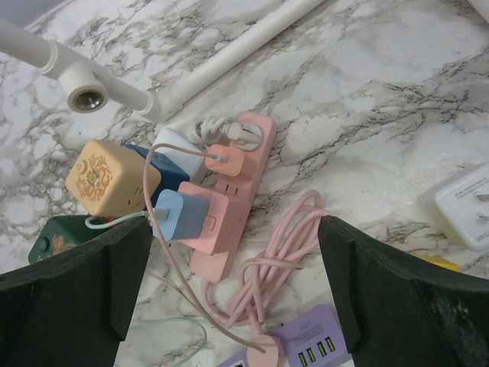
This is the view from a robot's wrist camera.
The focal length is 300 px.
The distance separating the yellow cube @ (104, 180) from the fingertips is 0.167 m.
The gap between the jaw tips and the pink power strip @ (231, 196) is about 0.149 m.
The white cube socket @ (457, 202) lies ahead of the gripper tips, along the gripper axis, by 0.061 m.
